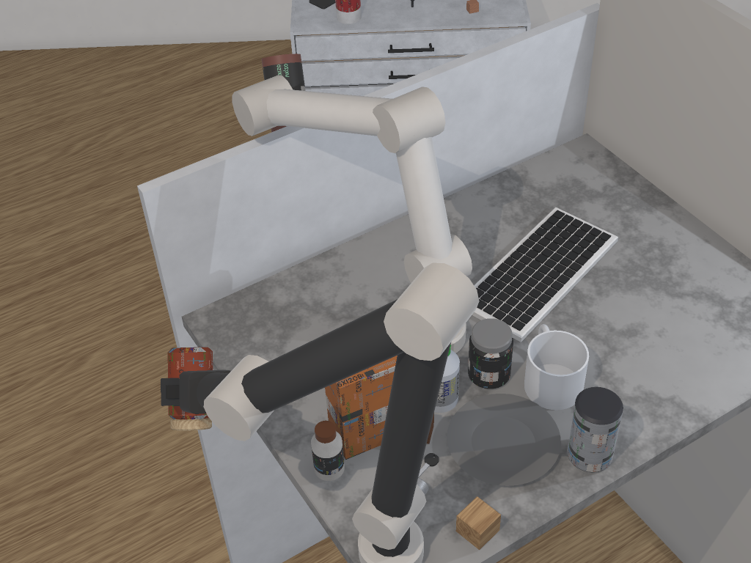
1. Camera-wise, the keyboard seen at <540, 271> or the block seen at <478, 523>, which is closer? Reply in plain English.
The block is closer to the camera.
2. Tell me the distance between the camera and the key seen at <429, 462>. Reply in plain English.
Roughly 1.57 m from the viewpoint.
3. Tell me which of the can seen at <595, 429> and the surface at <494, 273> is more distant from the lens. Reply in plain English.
The surface at <494, 273>.
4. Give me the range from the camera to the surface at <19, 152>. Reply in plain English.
Its depth is about 3.63 m.
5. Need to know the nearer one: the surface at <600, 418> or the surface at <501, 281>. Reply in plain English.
The surface at <600, 418> is nearer.
